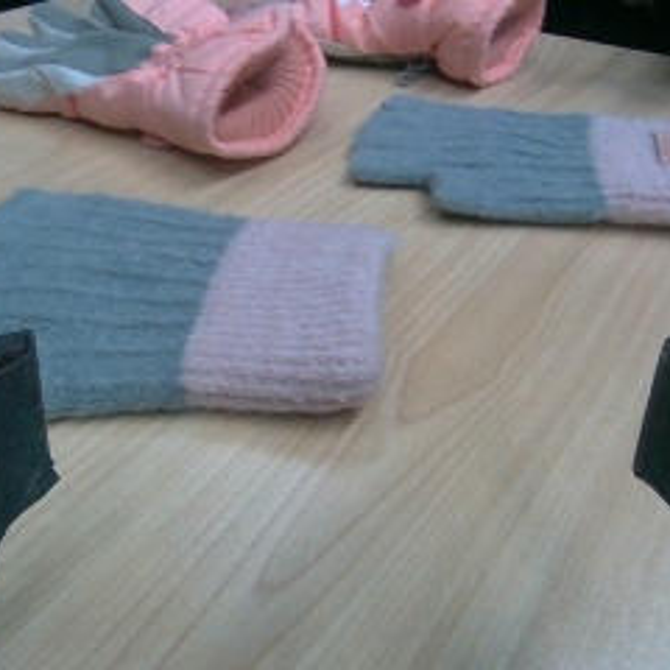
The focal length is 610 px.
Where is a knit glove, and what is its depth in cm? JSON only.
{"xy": [191, 308], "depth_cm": 18.3}
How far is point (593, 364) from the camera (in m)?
0.18
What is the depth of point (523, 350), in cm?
18.3
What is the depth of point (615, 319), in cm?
19.3
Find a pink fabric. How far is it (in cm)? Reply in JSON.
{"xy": [283, 344], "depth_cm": 16.5}
